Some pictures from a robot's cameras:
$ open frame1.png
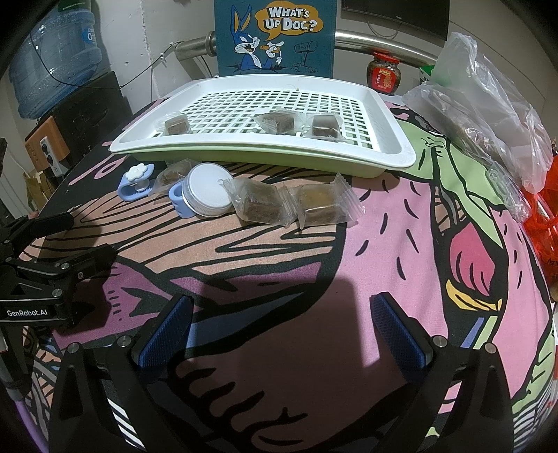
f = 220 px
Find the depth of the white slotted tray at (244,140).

approx. 0.145 m

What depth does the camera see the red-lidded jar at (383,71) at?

approx. 0.337 m

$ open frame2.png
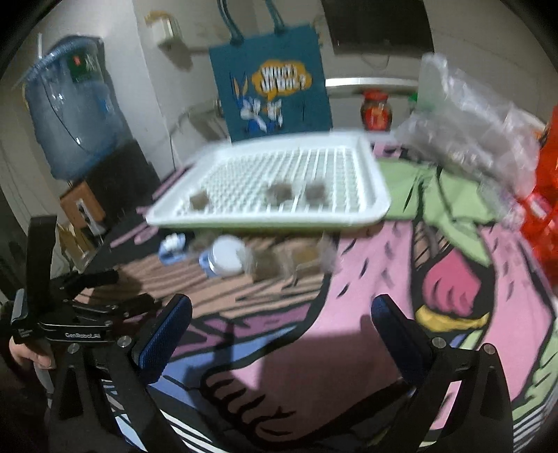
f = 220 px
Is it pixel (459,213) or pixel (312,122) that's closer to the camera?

pixel (459,213)

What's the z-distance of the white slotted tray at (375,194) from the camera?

approx. 0.206 m

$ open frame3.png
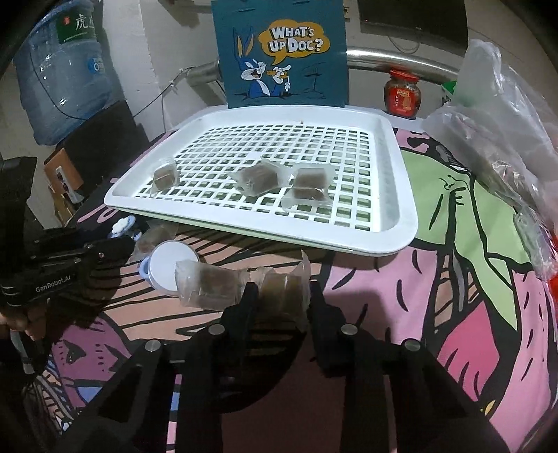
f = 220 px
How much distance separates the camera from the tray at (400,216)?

approx. 0.121 m

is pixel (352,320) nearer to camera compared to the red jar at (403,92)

yes

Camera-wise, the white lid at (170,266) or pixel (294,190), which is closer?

the white lid at (170,266)

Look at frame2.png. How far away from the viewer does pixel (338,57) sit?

approx. 1.084 m

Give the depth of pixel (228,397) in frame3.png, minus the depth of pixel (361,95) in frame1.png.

-0.186 m

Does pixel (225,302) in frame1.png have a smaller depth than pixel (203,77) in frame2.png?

yes

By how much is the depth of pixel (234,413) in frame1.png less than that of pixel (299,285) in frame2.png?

0.109 m

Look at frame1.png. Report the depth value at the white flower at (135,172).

approx. 0.152 m

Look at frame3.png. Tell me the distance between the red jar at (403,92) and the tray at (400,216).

approx. 0.369 m

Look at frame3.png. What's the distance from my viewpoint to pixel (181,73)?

approx. 0.421 m

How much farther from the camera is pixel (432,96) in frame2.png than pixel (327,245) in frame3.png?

0.128 m

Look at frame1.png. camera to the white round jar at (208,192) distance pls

approx. 0.135 m

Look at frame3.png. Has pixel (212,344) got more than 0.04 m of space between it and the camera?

yes

